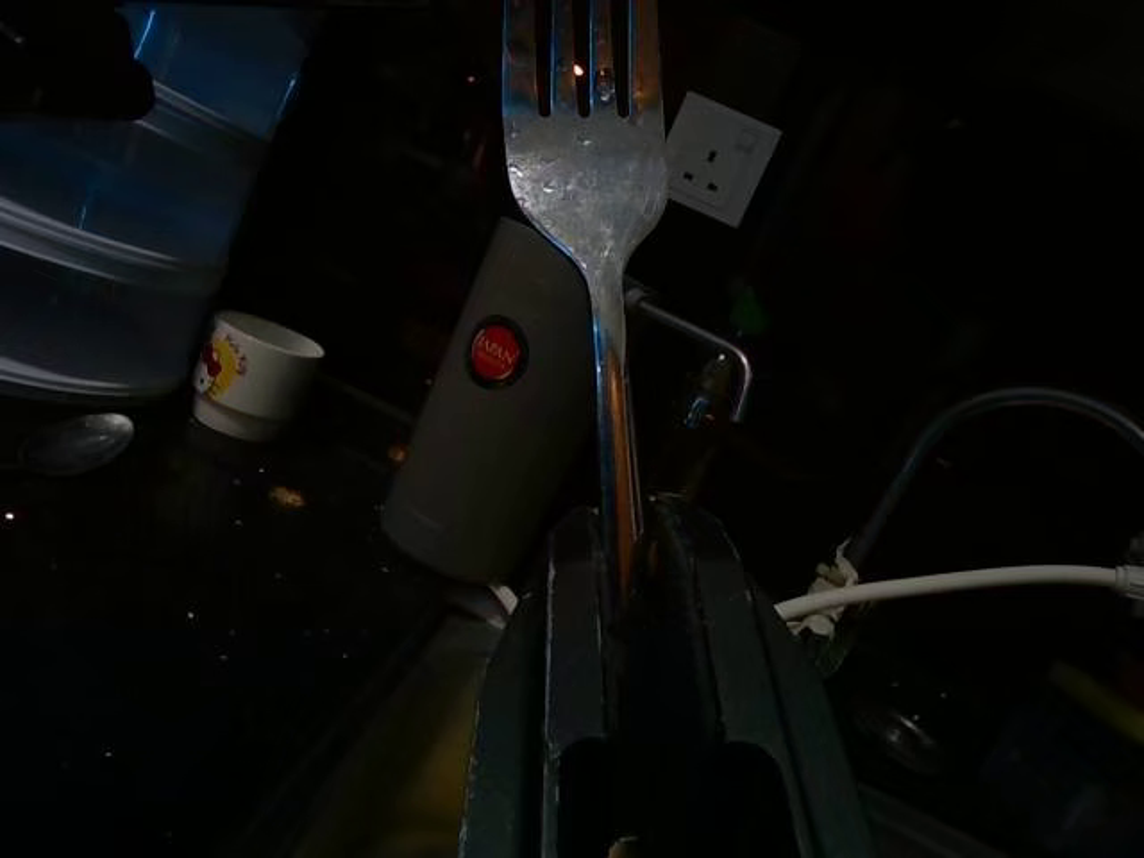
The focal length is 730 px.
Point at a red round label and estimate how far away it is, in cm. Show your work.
Pixel: (494, 356)
Edges: (496, 324), (496, 383)
Span in pixels = 383 − 324 = 59 px
True span ≈ 3.9 cm
Distance = focal length × true span / span in pixels = 730 × 3.9 / 59 = 48.3 cm
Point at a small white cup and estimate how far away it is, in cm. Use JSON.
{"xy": [256, 367], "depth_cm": 54.0}
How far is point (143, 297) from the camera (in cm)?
50.2
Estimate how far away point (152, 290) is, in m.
0.50
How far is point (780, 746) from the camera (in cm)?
6.4
